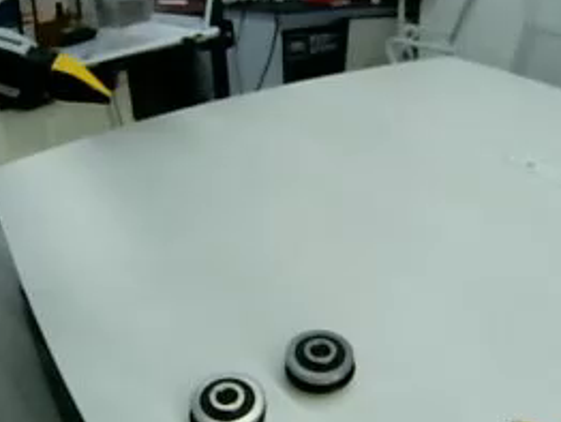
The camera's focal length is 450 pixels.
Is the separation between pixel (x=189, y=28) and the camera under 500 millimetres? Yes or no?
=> No
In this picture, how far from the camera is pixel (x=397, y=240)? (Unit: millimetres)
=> Pixel (x=397, y=240) sits about 400 millimetres away.
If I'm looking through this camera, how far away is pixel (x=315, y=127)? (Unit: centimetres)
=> Close to 63.7 centimetres.
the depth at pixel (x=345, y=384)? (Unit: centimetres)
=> About 26.2 centimetres from the camera.
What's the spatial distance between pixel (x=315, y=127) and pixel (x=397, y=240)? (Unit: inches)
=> I get 11.2 inches.
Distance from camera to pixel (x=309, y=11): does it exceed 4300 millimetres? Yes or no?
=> No
